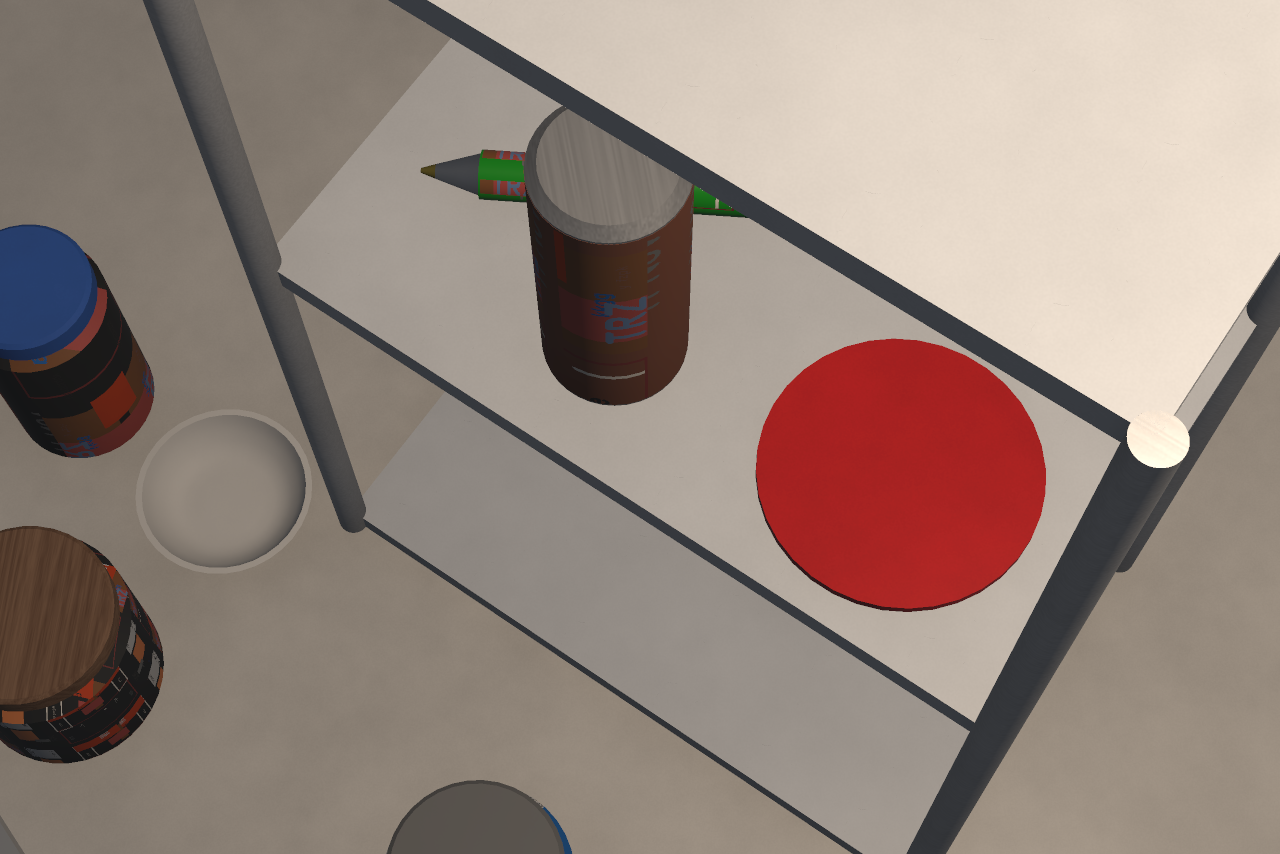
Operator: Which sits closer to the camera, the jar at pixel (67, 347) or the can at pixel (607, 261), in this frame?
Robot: The can
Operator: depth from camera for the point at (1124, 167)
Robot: Around 530 mm
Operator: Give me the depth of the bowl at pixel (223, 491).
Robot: Around 1072 mm
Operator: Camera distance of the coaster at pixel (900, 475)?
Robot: Around 778 mm
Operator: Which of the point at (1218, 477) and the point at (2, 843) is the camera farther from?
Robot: The point at (2, 843)
